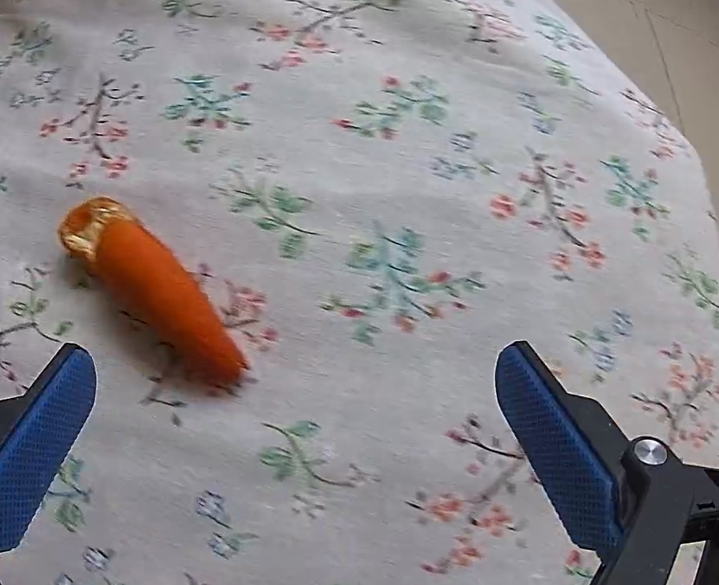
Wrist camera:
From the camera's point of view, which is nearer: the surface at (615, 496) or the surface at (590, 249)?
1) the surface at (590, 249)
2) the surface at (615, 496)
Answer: 2
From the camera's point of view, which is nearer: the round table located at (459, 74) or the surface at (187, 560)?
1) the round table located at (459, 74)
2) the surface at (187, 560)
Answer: 2
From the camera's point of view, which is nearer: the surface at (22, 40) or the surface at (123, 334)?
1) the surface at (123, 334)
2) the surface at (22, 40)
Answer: 1
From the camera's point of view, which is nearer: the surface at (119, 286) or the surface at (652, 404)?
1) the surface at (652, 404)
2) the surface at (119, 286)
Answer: 2
